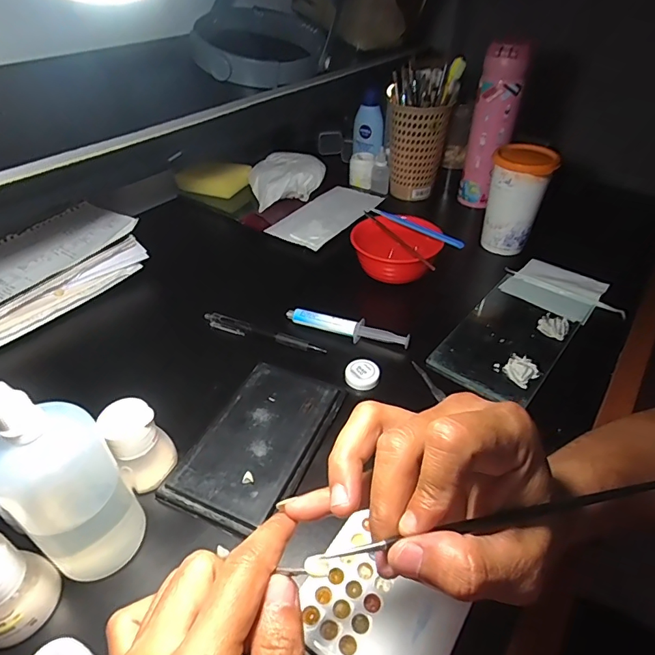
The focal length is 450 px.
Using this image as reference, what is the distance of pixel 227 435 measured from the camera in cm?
37.5

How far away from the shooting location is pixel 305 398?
0.406 metres

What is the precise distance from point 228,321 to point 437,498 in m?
0.357

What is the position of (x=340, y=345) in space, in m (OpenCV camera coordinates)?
(0.014, 0.019, 0.486)

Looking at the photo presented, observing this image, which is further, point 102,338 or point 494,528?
point 102,338

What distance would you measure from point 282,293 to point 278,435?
55.0cm

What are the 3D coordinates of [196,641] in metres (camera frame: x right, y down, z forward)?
(-0.048, 0.115, 0.164)

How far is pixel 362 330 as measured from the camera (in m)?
0.475

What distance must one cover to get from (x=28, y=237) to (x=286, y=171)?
361 mm

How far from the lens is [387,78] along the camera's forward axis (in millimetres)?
669

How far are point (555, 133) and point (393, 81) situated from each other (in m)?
0.368

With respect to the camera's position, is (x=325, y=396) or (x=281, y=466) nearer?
(x=281, y=466)

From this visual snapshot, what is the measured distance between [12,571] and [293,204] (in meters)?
0.580

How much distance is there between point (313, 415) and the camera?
0.389 meters

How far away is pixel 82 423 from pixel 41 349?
0.990 feet

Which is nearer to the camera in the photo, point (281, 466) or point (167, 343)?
point (281, 466)

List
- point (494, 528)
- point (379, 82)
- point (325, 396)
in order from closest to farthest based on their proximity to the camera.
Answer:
point (494, 528) < point (325, 396) < point (379, 82)

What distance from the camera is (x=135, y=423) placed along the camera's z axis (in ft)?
1.072

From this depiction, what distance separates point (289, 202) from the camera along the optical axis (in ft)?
2.337

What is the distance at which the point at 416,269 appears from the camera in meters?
0.508

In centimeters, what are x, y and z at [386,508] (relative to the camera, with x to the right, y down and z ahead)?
(2.5, 7.7, 19.1)

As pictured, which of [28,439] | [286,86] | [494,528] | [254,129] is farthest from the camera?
[254,129]

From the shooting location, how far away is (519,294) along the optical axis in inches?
20.87
